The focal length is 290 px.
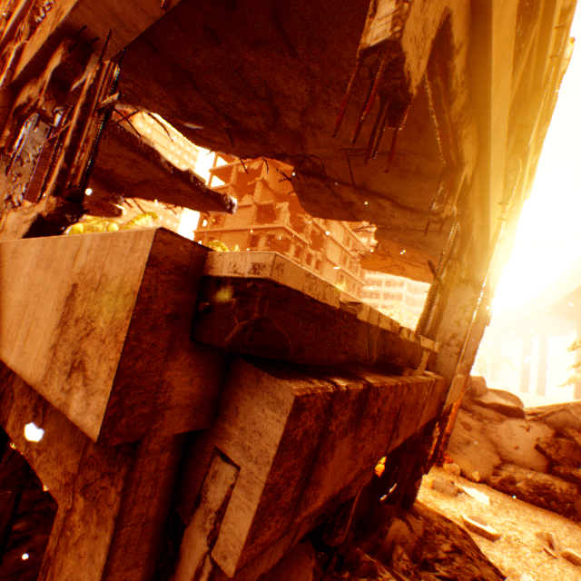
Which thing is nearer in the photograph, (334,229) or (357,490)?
(357,490)

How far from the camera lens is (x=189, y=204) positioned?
7.72 m

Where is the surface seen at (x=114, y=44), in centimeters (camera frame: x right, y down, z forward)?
(-183, -256, 303)

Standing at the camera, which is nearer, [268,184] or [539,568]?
[539,568]

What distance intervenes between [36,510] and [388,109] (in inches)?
179

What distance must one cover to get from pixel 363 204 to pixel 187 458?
210 inches

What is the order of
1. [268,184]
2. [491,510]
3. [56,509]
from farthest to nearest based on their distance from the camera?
[268,184] → [491,510] → [56,509]

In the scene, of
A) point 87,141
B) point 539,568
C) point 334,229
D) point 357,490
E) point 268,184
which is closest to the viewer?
point 87,141

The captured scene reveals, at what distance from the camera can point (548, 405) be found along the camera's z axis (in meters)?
15.4

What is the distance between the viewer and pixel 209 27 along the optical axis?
9.56 ft

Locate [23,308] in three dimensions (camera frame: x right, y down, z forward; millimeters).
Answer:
(-1374, 91, 1493)

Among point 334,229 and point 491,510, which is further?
point 334,229

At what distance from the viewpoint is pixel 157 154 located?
591 cm

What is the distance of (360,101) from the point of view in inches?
124

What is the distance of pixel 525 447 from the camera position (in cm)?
897

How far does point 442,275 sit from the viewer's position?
12.3 ft

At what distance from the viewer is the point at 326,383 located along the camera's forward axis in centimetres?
131

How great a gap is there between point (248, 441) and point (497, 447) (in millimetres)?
11558

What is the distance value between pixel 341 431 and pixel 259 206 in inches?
1390

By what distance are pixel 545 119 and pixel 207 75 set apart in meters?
11.1

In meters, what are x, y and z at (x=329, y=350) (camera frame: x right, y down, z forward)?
(0.17, 0.27, 1.29)

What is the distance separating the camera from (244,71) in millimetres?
3352

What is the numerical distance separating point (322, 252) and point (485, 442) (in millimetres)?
31616
